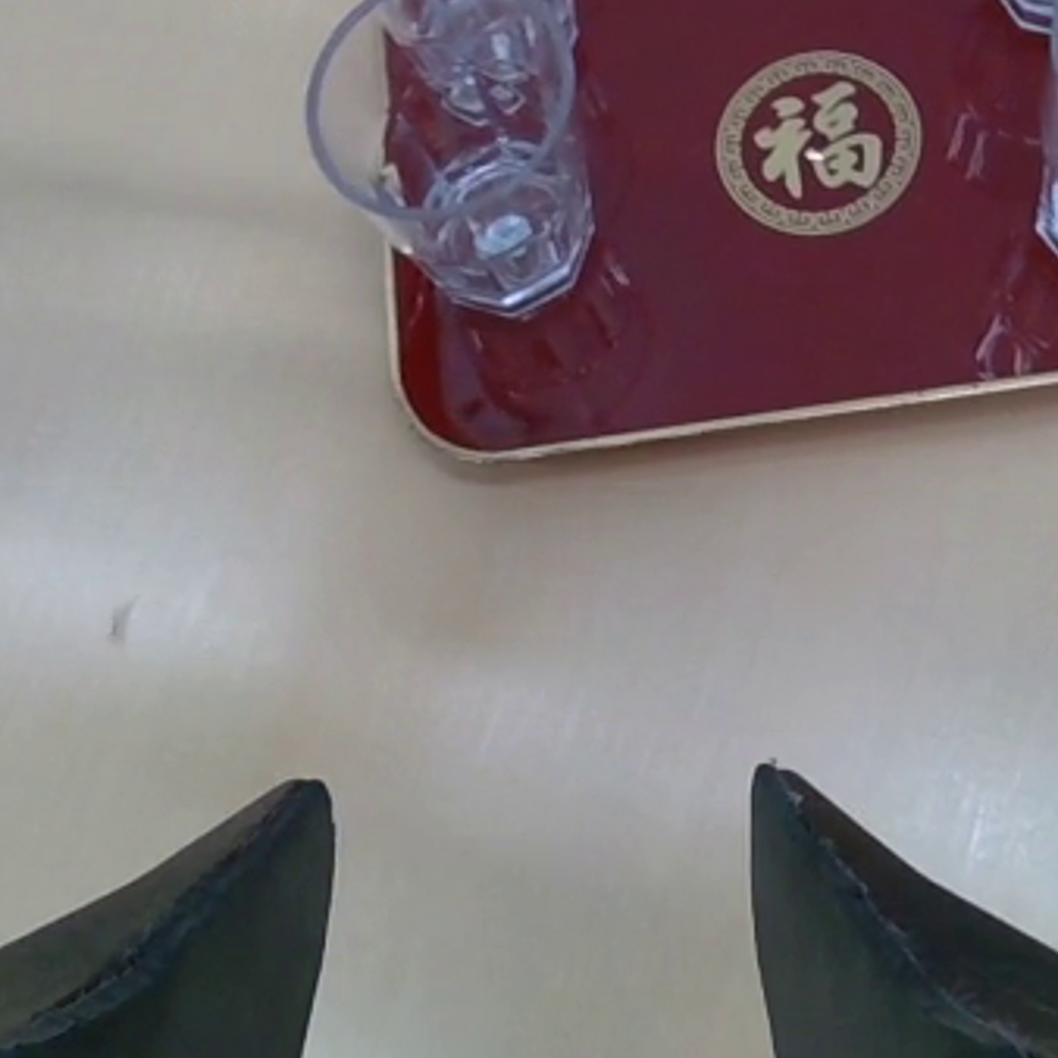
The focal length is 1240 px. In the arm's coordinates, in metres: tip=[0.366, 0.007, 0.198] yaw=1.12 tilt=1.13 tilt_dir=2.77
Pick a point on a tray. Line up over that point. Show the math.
Tray: at (827, 308)
Going straight down, the gripper lands at: (683, 882)
Error right in the image ~ 0.044 m
Error up in the image ~ 0.147 m
Image right, in the arm's axes = (cos(yaw), sin(yaw)) = (cos(1.12), sin(1.12)) = (0.436, 0.900)
Image up, in the arm's axes = (-sin(yaw), cos(yaw)) = (-0.900, 0.436)
Move = error right * image right + error up * image up = 0.044 * (0.436, 0.900) + 0.147 * (-0.900, 0.436) = (-0.113, 0.104) m
New position = tip + move = (0.366, 0.007) + (-0.113, 0.104) = (0.253, 0.111) m
Length of the move = sqrt((-0.113)**2 + 0.104**2) = 0.154 m
Lined up before moving (within 0.02 m)? 0.154 >= 0.02, so no
